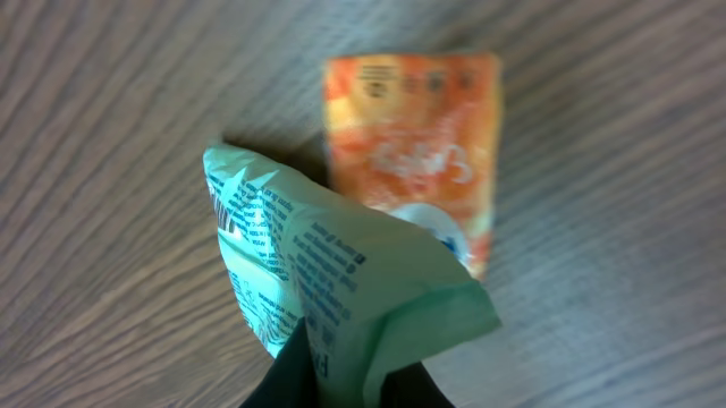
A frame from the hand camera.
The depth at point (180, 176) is 16 cm.
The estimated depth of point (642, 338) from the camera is 16 cm.
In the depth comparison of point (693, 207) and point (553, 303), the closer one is point (693, 207).
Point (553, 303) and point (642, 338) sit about 4 cm from each other.
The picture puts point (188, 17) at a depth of 14 cm.
